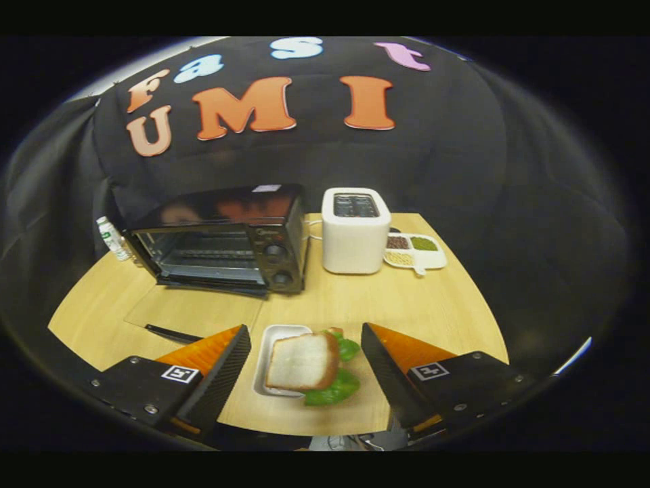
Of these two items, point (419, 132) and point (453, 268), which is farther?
point (419, 132)

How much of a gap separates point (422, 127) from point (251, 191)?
58.8 centimetres

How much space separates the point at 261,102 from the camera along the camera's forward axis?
54.8 cm

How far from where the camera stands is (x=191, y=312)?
1.166ft

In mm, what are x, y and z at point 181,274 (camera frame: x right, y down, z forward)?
(-315, 76, 410)

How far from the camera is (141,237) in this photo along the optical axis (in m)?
0.341

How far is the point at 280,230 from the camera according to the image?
11.66 inches

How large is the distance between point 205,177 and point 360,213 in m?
0.670

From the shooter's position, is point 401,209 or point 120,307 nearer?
point 120,307

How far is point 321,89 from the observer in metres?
0.520

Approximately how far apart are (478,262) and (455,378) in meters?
1.017

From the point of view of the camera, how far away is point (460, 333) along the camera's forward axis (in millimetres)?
288

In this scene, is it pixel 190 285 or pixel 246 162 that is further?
pixel 246 162

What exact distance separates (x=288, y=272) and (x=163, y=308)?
0.303 m

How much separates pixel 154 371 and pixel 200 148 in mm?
849

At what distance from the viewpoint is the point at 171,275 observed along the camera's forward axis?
16.02 inches

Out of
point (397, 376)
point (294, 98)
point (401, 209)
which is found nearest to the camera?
point (397, 376)

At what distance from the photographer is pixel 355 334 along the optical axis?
1.026ft

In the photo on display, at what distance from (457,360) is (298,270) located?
11.36 inches

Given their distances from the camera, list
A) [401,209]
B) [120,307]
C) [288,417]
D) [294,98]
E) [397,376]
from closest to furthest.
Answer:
[397,376], [288,417], [120,307], [294,98], [401,209]

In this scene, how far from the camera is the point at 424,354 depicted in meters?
0.094

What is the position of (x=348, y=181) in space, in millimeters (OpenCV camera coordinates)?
(83, -244, 733)

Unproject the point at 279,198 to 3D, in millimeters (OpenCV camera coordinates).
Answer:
(-81, -94, 385)
